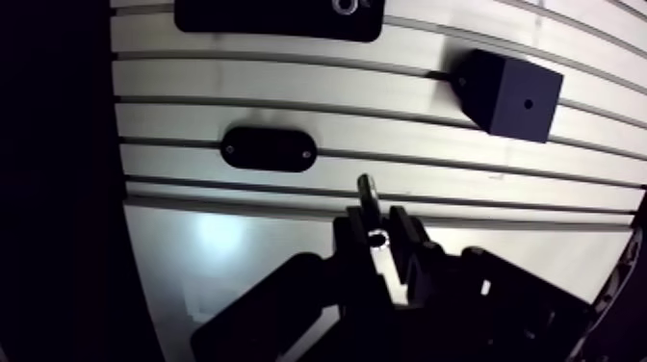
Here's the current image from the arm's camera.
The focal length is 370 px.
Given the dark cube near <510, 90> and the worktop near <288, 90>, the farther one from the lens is the worktop.
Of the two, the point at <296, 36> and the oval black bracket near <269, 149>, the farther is the oval black bracket near <269, 149>.
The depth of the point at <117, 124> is 15.1 in.
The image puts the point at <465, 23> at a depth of 13.1 in.
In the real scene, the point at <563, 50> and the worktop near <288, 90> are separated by 13.0 in, point to point.
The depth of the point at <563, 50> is 13.4 in.
